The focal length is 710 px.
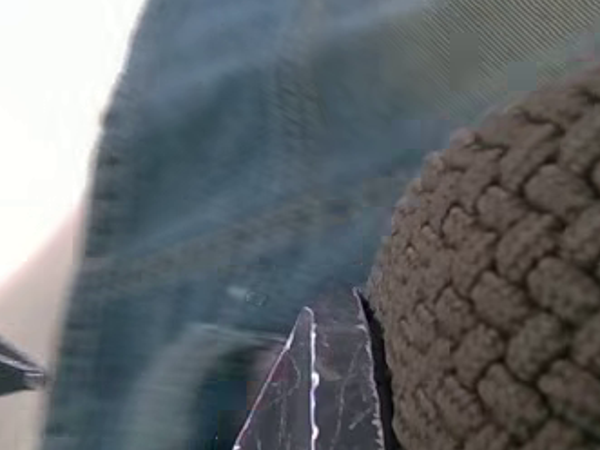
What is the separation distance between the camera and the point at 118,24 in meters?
0.313

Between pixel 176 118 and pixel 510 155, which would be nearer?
pixel 510 155

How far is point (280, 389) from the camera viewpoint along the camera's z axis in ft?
0.240

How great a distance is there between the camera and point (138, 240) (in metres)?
0.215

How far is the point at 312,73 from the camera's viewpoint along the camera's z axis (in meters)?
0.217

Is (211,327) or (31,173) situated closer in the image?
(211,327)

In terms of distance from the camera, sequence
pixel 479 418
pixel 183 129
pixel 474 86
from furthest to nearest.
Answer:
pixel 183 129 > pixel 474 86 > pixel 479 418

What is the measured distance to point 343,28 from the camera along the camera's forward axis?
0.728ft

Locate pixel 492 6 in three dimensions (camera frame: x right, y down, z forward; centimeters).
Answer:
(5.3, -6.0, 19.3)

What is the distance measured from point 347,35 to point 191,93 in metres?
0.059

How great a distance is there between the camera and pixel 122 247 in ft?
0.706

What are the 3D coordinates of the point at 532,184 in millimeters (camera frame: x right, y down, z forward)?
(20, -4, 62)

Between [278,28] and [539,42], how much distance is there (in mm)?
95

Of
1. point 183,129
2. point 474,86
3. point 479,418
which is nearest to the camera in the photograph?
point 479,418

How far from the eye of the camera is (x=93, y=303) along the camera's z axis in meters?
0.206

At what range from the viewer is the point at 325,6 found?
232mm

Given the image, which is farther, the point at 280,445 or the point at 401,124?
the point at 401,124

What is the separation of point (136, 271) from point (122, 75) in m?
0.097

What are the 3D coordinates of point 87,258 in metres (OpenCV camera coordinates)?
(-0.064, 0.010, 0.217)

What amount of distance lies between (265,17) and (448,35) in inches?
3.02

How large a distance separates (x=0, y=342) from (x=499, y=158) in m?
0.141

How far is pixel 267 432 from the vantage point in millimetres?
70

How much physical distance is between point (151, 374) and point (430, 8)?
12.8cm
